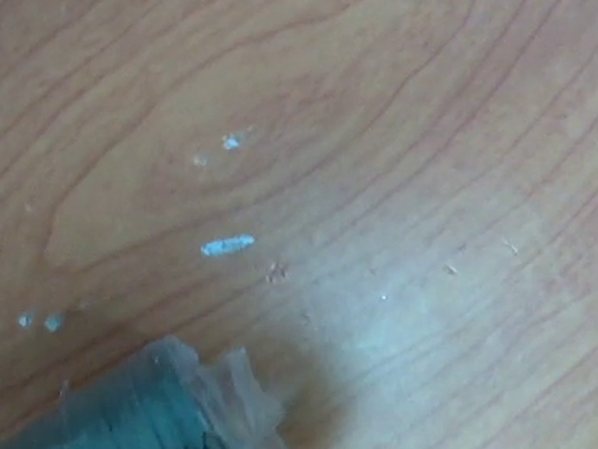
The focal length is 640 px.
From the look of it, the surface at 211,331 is 119 millimetres from the camera.
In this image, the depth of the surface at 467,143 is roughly 135 millimetres.
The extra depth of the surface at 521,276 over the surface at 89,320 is 27 millimetres.
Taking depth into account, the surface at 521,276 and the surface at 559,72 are 43 millimetres apart.
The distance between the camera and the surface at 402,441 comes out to 132 millimetres.
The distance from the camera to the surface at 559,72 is 141 millimetres.
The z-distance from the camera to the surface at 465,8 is 135 millimetres.
